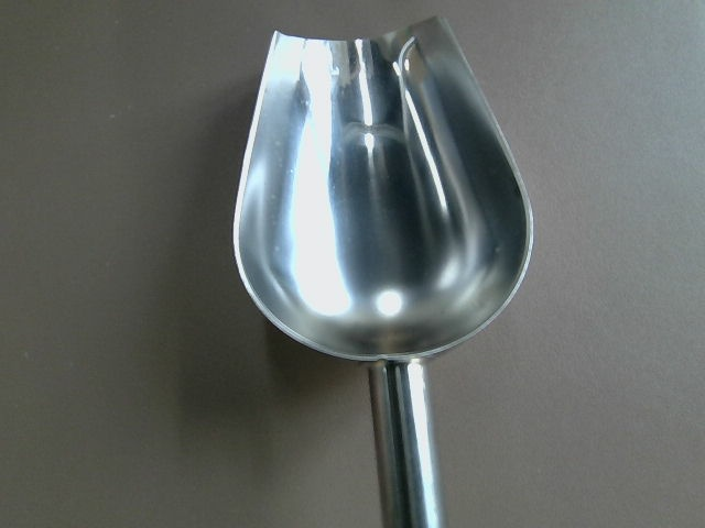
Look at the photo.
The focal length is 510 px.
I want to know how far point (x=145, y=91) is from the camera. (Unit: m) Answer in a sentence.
The depth of point (x=145, y=91) is 0.224 meters.

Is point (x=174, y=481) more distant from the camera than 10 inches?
No

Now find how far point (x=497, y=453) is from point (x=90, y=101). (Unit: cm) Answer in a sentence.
In the real scene, point (x=90, y=101) and point (x=497, y=453) are separated by 22.4 centimeters, point to point.

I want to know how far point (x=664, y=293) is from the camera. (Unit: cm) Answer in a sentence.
From the lens, point (x=664, y=293) is about 19.9 centimeters away.

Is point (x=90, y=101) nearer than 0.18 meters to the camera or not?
No

